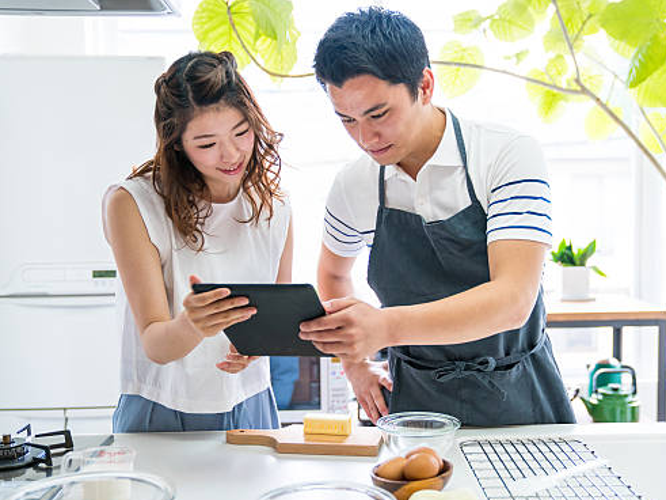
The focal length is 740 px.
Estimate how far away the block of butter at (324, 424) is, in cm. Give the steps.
Endpoints: (303, 423), (352, 426)
Real span ≈ 8.3 cm
Span in pixels = sqrt((352 - 303)^2 + (426 - 423)^2) = 49 px
Depth = focal length * real span / span in pixels = 740 * 8.3 / 49 = 125.3 cm
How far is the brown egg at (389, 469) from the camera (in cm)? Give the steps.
Endpoints: (375, 468), (404, 468)
Real span ≈ 3.8 cm
Span in pixels = 404 - 375 = 29 px
Depth = focal length * real span / span in pixels = 740 * 3.8 / 29 = 97.0 cm
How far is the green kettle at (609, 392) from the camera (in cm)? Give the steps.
Endpoints: (607, 363), (607, 423)
Real span ≈ 20.3 cm
Span in pixels = 423 - 363 = 60 px
Depth = focal length * real span / span in pixels = 740 * 20.3 / 60 = 250.4 cm
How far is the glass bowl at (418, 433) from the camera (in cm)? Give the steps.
Endpoints: (376, 428), (460, 426)
Real span ≈ 12.4 cm
Span in pixels = sqrt((460 - 376)^2 + (428 - 426)^2) = 84 px
Depth = focal length * real span / span in pixels = 740 * 12.4 / 84 = 109.2 cm
